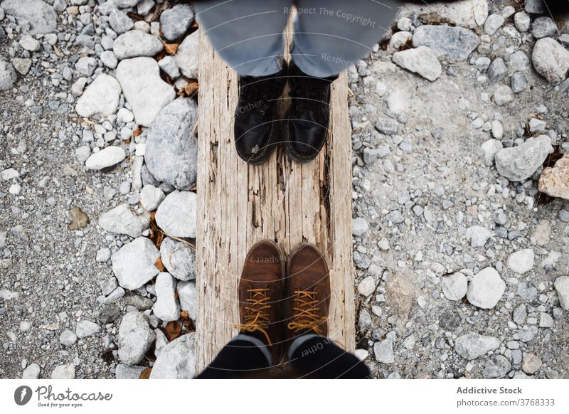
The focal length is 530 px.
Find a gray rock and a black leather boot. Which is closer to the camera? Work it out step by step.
Gray rock: pixel (173, 145), depth ≈ 132.9 cm
Black leather boot: pixel (258, 116), depth ≈ 115.7 cm
Depths: 115.7 < 132.9
Closer: black leather boot
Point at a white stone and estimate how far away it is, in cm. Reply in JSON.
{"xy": [144, 88], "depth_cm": 138.9}
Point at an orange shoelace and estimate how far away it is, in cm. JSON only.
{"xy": [257, 313], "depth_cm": 118.9}
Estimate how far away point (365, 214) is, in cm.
134.5
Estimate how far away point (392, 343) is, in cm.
131.2
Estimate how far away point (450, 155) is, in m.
1.367
